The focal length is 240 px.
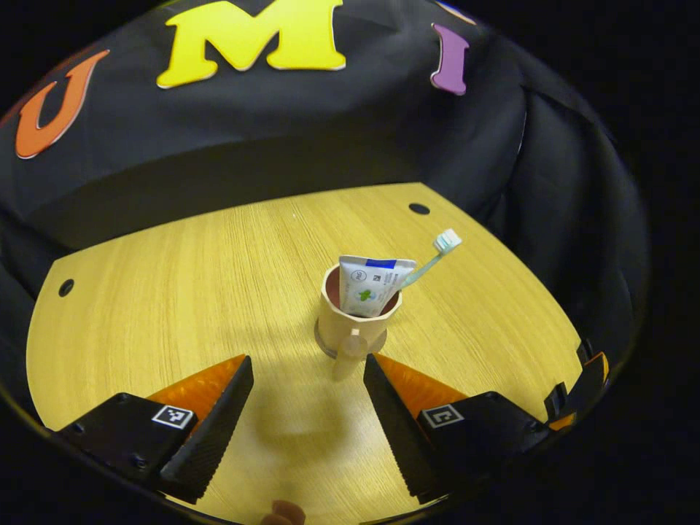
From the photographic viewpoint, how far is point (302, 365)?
230mm

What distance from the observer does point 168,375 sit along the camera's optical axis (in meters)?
0.176

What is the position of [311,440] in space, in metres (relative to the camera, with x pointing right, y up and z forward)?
(-0.028, -0.203, 0.166)

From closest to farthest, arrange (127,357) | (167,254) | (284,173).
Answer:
(127,357) < (167,254) < (284,173)

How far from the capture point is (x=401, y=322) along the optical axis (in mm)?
301

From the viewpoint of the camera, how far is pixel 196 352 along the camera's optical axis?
211 mm

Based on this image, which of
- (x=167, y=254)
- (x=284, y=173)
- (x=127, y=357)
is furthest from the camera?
(x=284, y=173)

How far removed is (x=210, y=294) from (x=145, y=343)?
129mm

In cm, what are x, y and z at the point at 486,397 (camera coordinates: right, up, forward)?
(6.3, -6.4, 7.2)

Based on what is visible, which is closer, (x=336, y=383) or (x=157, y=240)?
(x=336, y=383)

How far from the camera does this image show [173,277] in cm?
28.9

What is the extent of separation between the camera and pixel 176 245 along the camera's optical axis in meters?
0.337

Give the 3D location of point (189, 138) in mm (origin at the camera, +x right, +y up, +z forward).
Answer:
(-259, 245, 271)

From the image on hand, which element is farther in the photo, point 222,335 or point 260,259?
point 260,259

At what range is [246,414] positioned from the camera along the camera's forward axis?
173 mm

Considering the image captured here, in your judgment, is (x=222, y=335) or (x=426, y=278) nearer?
(x=222, y=335)

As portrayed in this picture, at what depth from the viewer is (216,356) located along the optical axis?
8.40 inches

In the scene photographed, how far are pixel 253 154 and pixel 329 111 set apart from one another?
17.1 cm

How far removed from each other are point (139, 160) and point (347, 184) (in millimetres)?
435

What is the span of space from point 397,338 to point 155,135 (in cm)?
51.9

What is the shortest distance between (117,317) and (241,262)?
0.238m

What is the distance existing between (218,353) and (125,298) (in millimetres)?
214

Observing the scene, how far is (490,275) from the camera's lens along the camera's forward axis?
411mm
